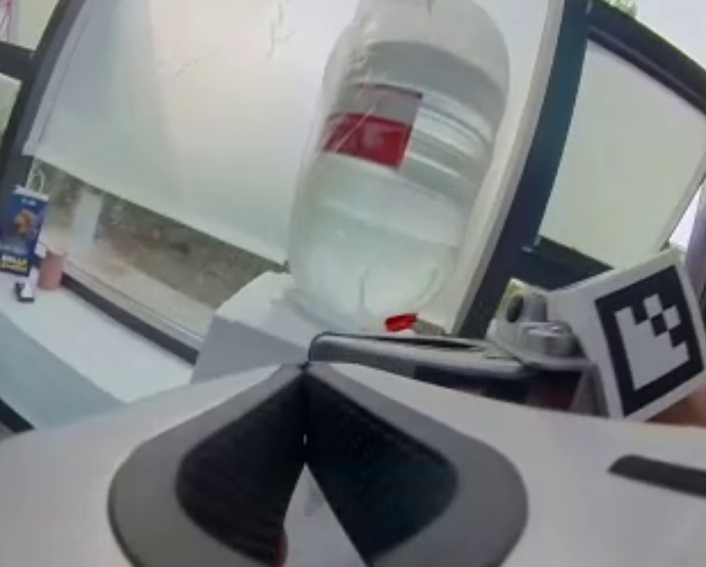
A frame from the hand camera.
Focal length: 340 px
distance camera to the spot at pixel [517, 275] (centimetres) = 95.6
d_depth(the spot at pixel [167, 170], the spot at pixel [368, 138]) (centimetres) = 56.4
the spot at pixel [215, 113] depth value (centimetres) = 91.0
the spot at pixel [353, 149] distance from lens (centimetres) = 39.3
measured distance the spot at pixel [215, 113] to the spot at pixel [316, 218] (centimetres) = 74.9
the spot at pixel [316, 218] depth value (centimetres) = 42.4
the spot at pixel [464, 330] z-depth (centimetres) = 95.5
